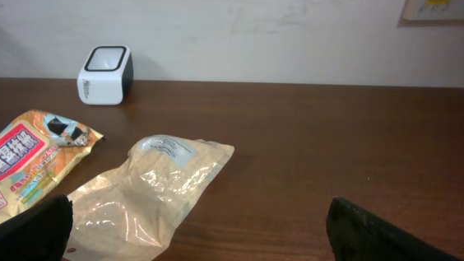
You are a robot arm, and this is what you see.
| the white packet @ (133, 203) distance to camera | 29 cm |
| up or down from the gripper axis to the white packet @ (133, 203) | down |
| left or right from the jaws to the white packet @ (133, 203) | left |
